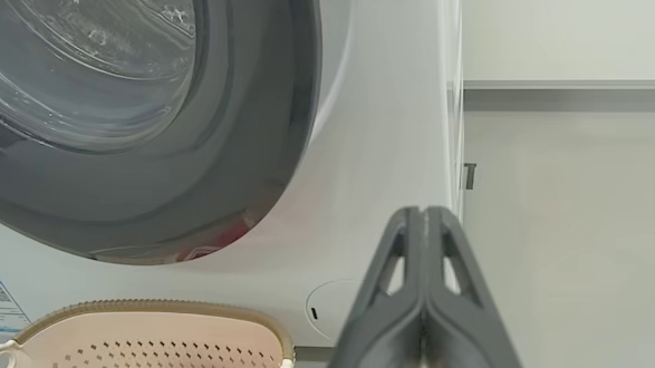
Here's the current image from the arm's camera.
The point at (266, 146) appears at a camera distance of 38.9 centimetres.
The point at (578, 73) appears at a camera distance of 101.9 centimetres.
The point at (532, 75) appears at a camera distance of 104.6 centimetres.
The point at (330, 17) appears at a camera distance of 43.4 centimetres.
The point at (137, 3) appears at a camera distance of 47.8 centimetres.
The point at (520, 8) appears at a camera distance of 98.3 centimetres.
